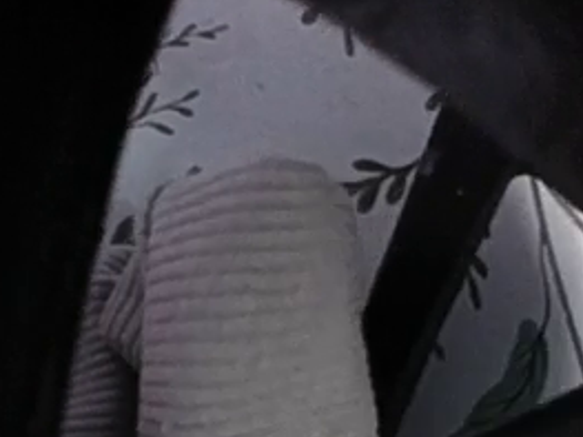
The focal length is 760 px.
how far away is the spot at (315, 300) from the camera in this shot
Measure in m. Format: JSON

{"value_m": 0.090}

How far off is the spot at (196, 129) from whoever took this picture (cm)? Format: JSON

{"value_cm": 12.9}

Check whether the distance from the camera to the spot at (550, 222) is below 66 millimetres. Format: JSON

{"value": false}

